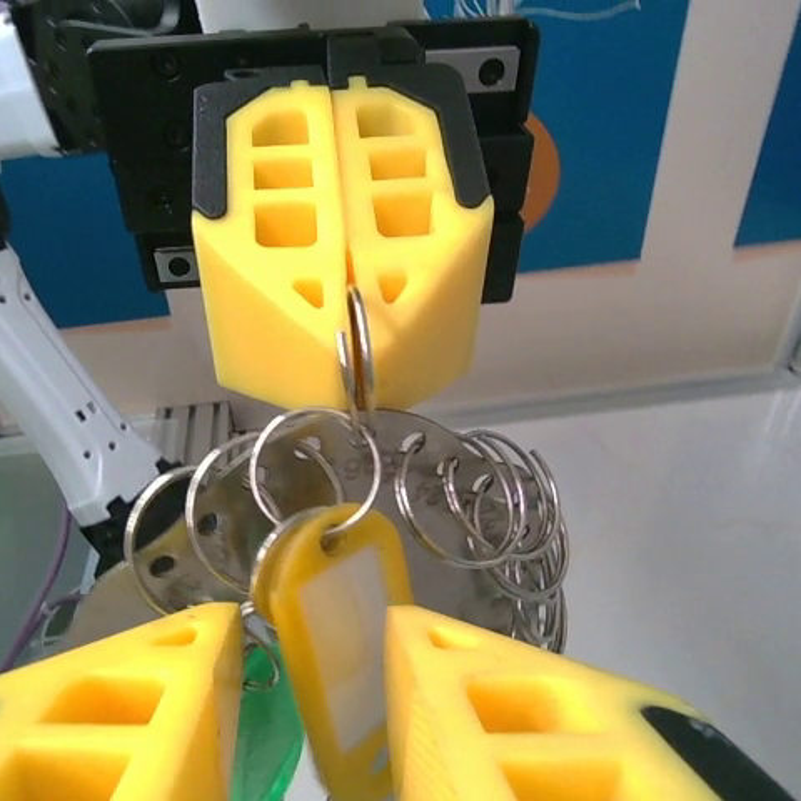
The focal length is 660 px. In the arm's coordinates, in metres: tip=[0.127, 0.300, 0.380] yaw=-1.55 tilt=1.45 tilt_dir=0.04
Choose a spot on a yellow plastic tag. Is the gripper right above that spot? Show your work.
Yellow plastic tag: at (341, 653)
Where the gripper would land: (313, 634)
Gap right in the picture ≈ 0.005 m
Gap up in the picture ≈ -0.005 m
Picture right, in the arm's axes = (cos(yaw), sin(yaw)) = (cos(-1.55), sin(-1.55)) = (0.021, -1.000)
Picture up, in the arm's axes = (-sin(yaw), cos(yaw)) = (1.000, 0.021)
Move = gap right × picture right + gap up × picture up = 0.005 × (0.021, -1.000) + (-0.005) × (1.000, 0.021) = (-0.005, -0.005) m
Goal = tip + move = (0.127, 0.300) + (-0.005, -0.005) = (0.122, 0.295) m
Distance to move = √((-0.005)² + (-0.005)²) = 0.007 m
Lined up (within 0.02 m)? 0.007 < 0.02, so yes
